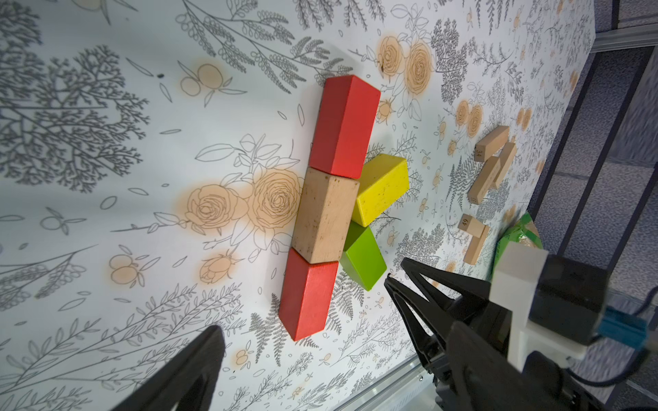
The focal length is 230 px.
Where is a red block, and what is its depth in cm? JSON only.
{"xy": [350, 99], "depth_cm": 14.3}
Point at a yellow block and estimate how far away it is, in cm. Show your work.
Position in the image: (385, 174)
Endpoints: (377, 216), (389, 155)
Size in the image = √((389 - 377)² + (216 - 155)²) = 62 px
Real size ≈ 5.2 cm
Depth = focal length · real size / size in the image = 230 · 5.2 / 62 = 19.3 cm
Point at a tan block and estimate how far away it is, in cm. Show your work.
Position in the image: (330, 191)
Endpoints: (311, 263), (333, 175)
Size in the image = √((333 - 311)² + (263 - 175)²) = 91 px
Real size ≈ 5.9 cm
Depth = focal length · real size / size in the image = 230 · 5.9 / 91 = 14.9 cm
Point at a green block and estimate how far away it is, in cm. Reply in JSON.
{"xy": [362, 260], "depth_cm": 19.4}
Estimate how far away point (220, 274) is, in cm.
15.3
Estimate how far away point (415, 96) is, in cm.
22.3
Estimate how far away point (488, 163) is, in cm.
36.8
